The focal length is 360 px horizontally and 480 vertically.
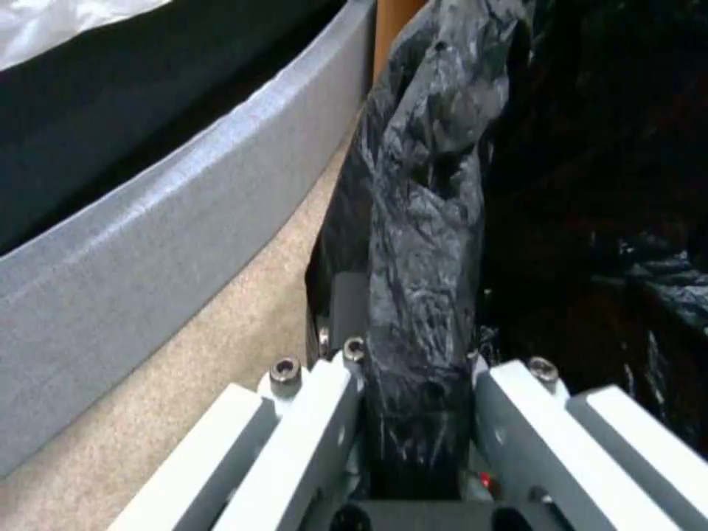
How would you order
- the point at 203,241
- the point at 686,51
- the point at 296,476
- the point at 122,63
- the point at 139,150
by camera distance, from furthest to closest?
the point at 203,241 → the point at 139,150 → the point at 122,63 → the point at 686,51 → the point at 296,476

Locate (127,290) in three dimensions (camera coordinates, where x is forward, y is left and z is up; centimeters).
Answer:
(44.7, 28.2, -2.5)

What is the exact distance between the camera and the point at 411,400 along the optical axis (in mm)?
90

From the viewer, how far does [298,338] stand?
0.545 metres

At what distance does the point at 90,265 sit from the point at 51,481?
0.695ft

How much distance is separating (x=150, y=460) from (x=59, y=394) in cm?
12.3

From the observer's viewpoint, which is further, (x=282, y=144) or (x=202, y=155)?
(x=282, y=144)

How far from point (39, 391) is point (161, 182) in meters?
0.227

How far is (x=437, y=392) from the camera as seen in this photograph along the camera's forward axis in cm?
8.9

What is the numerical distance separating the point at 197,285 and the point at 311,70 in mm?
329

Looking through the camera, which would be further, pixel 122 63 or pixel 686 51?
pixel 122 63

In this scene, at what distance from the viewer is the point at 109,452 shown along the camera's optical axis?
0.451 m

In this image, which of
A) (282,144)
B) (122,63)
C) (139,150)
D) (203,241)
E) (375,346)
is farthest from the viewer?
(282,144)

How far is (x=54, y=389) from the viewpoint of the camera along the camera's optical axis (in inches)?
16.77

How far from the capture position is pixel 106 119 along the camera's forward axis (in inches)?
15.32

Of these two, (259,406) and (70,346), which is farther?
(70,346)

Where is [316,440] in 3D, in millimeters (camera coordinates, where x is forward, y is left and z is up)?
(75, 8, -27)

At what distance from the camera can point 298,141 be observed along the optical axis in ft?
2.042

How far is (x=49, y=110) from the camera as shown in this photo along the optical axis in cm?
34.3

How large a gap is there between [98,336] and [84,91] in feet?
0.713

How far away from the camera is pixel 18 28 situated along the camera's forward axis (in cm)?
29.1

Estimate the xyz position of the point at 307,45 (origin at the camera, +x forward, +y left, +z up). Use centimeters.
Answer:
(63.4, 8.2, 29.0)

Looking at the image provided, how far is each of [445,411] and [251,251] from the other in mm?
550
